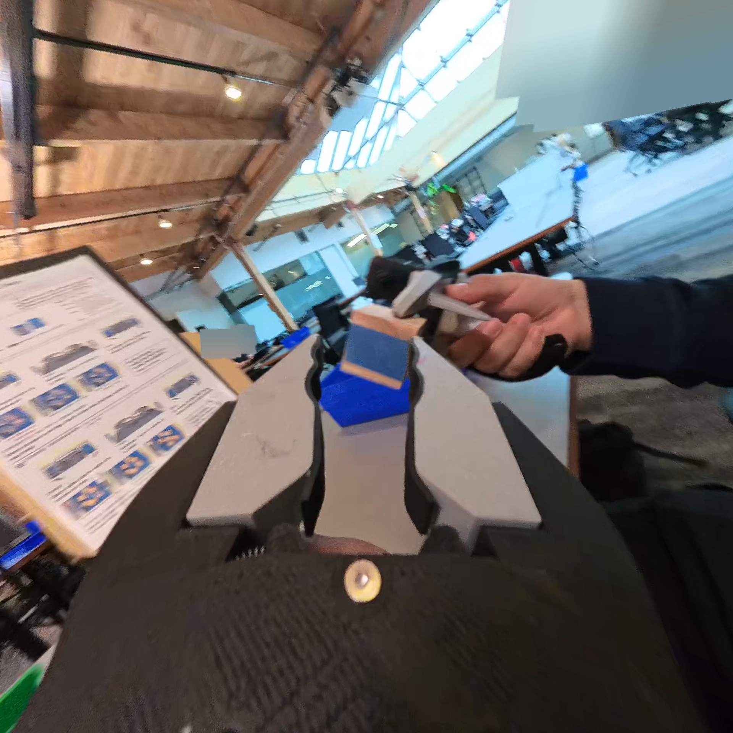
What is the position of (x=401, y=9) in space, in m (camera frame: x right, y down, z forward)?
(0.363, -3.749, 3.228)

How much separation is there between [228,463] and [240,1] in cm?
419.2

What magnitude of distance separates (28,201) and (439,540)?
418.4cm

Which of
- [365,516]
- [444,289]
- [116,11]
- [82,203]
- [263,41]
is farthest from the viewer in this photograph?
[82,203]

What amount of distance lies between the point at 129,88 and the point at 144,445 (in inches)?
154.68

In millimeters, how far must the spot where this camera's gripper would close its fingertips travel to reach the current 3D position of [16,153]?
3646

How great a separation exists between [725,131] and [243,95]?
621.9 cm

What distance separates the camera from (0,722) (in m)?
0.264

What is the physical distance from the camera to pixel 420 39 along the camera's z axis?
4.613 metres

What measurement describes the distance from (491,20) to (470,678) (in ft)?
23.865

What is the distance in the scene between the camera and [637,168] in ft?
15.626

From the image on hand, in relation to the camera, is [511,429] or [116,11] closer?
[511,429]

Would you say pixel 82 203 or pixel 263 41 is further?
pixel 82 203

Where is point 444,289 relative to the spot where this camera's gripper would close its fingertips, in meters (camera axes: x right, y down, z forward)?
(0.061, -0.045, 0.087)

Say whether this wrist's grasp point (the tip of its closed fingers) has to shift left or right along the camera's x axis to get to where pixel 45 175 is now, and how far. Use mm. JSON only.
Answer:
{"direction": "left", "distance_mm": 3213}

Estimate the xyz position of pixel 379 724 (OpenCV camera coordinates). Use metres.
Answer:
(0.002, 0.043, 0.037)

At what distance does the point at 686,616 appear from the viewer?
29.5 centimetres

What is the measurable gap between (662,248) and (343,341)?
2.875 meters

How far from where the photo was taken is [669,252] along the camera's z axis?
2199 mm

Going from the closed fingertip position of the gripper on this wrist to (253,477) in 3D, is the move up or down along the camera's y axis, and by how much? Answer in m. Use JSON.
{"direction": "down", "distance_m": 0.040}

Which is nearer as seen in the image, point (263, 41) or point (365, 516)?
point (365, 516)

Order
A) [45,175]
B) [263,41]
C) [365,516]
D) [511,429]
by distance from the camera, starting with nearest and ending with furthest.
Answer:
[511,429]
[365,516]
[263,41]
[45,175]

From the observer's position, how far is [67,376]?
0.473m

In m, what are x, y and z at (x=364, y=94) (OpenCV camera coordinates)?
(-0.023, -3.028, 3.418)

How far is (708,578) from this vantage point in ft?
0.956

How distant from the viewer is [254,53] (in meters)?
3.201

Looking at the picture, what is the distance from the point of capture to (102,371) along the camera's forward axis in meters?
0.499
